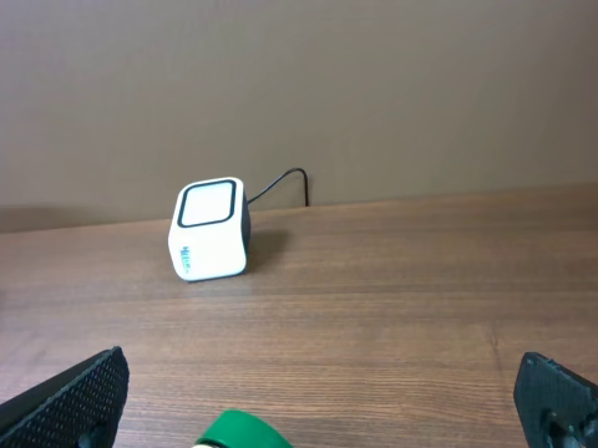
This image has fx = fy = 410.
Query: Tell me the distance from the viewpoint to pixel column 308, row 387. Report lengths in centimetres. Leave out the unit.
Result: 32.5
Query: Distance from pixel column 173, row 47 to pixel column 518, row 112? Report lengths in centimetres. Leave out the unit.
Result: 48.0
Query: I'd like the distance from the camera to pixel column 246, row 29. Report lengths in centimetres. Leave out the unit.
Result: 53.8
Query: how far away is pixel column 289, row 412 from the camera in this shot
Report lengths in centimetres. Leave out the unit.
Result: 30.8
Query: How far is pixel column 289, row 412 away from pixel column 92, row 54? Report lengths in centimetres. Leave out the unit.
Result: 56.2
